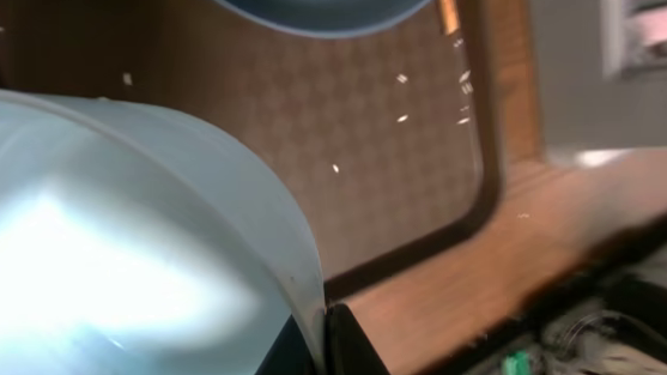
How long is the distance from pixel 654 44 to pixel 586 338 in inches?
10.27

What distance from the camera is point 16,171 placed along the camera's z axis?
11.0 cm

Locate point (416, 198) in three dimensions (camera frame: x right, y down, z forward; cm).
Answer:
(6.0, 0.8, 28.9)

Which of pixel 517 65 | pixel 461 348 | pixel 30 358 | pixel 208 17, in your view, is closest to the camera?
pixel 30 358

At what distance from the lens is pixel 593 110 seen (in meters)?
0.287

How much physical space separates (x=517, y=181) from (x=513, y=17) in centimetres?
13.0

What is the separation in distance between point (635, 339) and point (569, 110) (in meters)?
0.218

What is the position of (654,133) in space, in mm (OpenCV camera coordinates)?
(209, -35, 260)

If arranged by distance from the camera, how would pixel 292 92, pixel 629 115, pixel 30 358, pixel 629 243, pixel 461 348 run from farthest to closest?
1. pixel 629 243
2. pixel 461 348
3. pixel 629 115
4. pixel 292 92
5. pixel 30 358

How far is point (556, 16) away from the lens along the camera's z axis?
286 millimetres

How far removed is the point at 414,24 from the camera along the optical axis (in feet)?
0.862

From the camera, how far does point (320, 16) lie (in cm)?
21.8

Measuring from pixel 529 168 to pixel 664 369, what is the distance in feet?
0.662

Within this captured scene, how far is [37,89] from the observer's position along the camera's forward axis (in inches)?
7.24

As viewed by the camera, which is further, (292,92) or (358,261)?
(358,261)

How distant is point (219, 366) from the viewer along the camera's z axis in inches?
5.32

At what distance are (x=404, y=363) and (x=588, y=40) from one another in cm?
27.6

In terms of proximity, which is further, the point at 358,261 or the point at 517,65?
the point at 517,65

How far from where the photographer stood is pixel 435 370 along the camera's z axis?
33.3 cm

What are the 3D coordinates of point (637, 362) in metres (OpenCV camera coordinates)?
(0.271, 0.156, 0.356)

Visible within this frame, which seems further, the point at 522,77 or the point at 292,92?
the point at 522,77

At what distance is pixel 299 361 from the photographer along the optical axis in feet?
0.219

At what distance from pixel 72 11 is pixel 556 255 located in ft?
1.357
